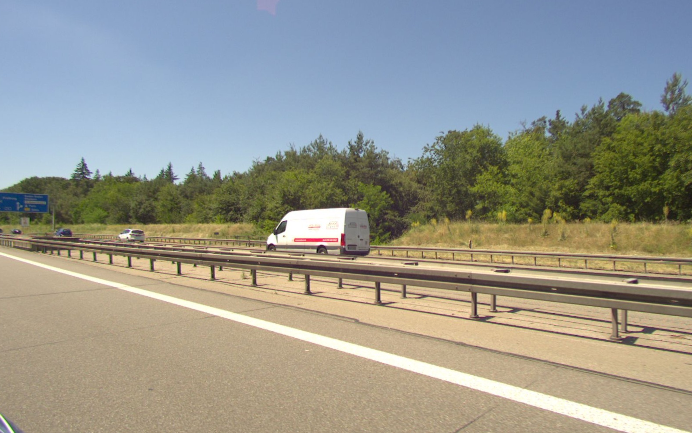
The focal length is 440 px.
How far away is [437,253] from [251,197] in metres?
48.2

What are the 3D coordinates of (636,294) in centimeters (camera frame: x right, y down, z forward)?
(342, 89, 504)

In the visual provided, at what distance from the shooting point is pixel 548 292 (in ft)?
19.0

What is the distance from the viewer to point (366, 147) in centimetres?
6669

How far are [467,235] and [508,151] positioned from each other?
2053cm

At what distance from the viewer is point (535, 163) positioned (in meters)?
42.0

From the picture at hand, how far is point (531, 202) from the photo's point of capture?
41109 millimetres

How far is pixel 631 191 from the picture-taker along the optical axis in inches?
1290

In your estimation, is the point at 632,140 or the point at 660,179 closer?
the point at 660,179

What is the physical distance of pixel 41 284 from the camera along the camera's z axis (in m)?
12.2

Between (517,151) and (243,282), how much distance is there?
41964 mm

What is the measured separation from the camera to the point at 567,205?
40203mm

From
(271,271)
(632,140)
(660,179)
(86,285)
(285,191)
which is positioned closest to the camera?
(271,271)

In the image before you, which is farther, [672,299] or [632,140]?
[632,140]

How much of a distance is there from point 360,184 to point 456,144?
17.4 m

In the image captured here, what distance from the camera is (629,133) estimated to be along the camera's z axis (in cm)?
4106

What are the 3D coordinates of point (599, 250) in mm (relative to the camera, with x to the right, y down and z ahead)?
(14510, 1884, 24532)

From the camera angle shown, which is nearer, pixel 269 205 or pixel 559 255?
pixel 559 255

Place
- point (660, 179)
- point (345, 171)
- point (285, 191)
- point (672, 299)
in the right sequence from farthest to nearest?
point (345, 171)
point (285, 191)
point (660, 179)
point (672, 299)

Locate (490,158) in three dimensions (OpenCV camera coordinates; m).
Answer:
(15.95, -6.20, 47.73)

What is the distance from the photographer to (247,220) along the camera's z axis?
6619 centimetres

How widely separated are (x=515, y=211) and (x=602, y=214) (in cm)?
702

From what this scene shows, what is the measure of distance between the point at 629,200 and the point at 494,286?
113 feet
